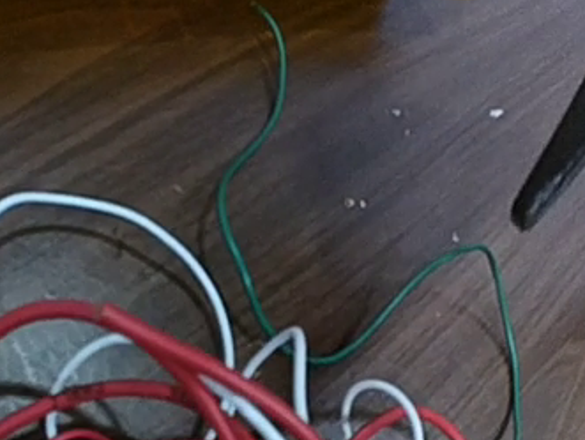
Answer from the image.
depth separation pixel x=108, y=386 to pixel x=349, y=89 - 3.9 in.
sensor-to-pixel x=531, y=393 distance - 7.6 in.
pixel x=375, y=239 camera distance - 7.3 in.
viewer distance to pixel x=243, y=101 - 7.2 in.
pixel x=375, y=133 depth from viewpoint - 8.0 in.
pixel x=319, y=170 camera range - 7.3 in.
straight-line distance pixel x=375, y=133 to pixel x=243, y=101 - 1.9 in.
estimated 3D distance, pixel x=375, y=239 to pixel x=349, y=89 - 2.3 in.
